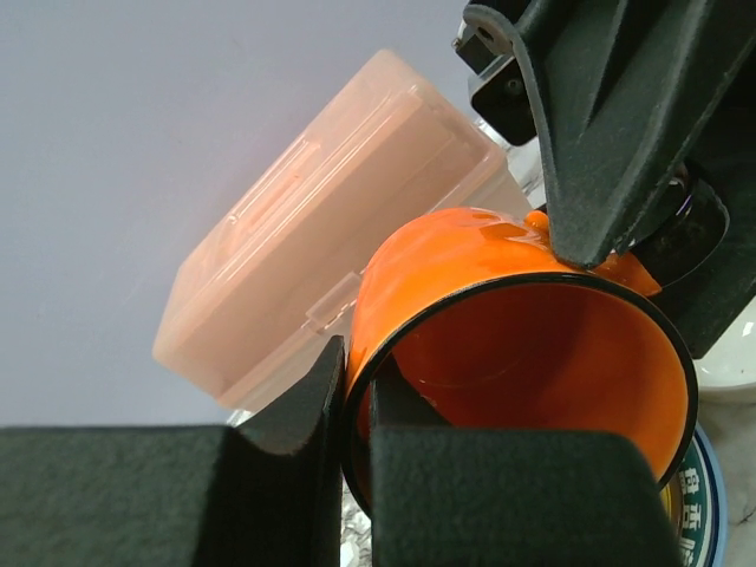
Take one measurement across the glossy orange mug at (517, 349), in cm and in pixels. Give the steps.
Actual size: about 8.0 cm
Edges: (347, 364), (679, 336)
Apparent size = sqrt((679 - 347)^2 + (364 - 336)^2) = 333 px
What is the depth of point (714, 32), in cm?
8.8
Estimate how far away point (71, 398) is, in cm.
67.7
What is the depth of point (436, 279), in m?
0.113
